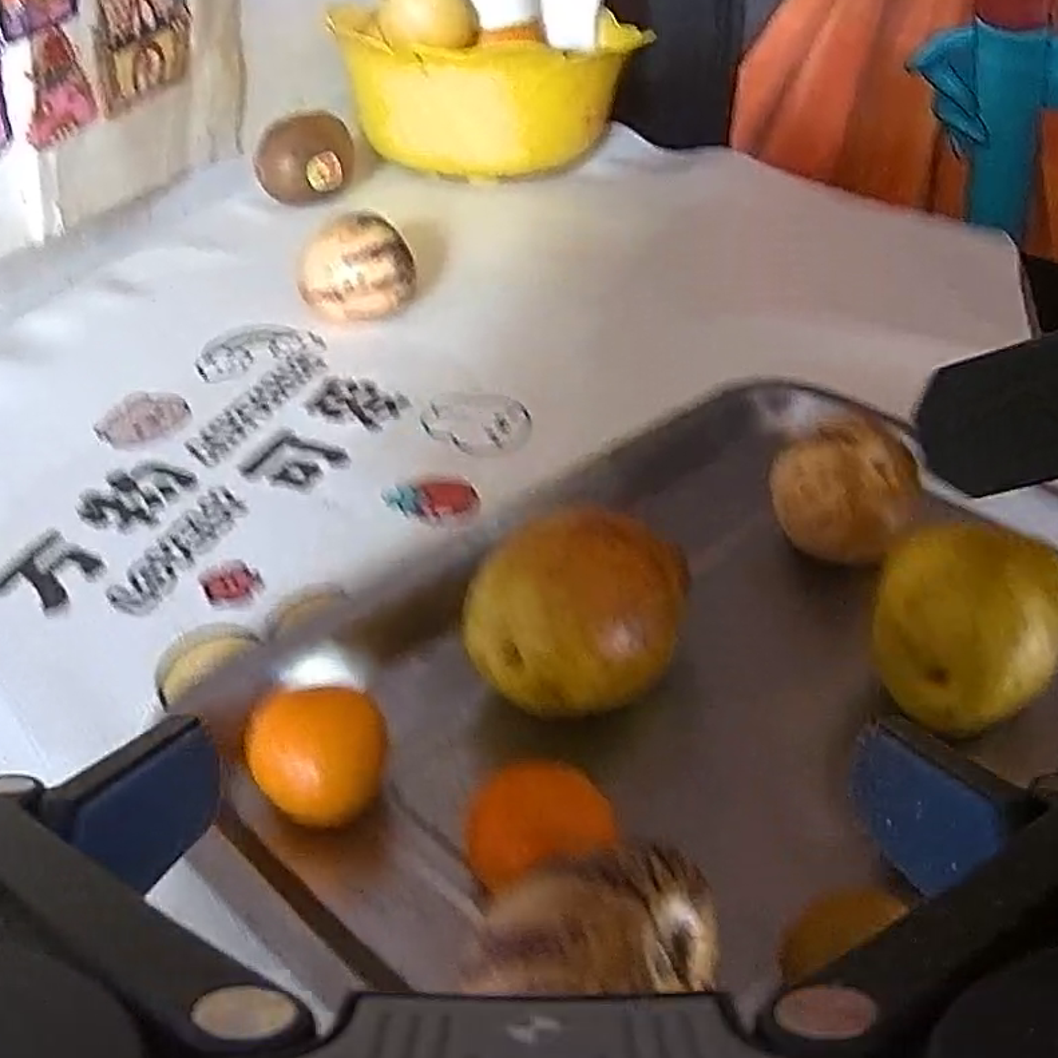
Taking the yellow bowl at <480, 94> as reference, the brown fruit at <306, 157> appears on the left side in the photo.
from the camera's view, the yellow bowl at <480, 94> is, relative to the yellow fruit at <971, 625>, on the left.
direction to move the metal tray at <741, 749> to reach the yellow bowl at <480, 94>, left or right: left
toward the yellow bowl at <480, 94>, the camera-relative depth direction for the metal tray at <741, 749>: farther
The way the yellow bowl at <480, 94> must go, vertically in the frame, to land at the big yellow-brown fruit at <574, 611> is down.
direction to move the big yellow-brown fruit at <574, 611> to reach the brown fruit at <306, 157>, left or right: left
the location of the tan striped fruit at <844, 484> relative to the brown fruit at <306, 157>, in camera left/right, up/down, forward/back: 233 mm to the right, 197 mm down and 261 mm back
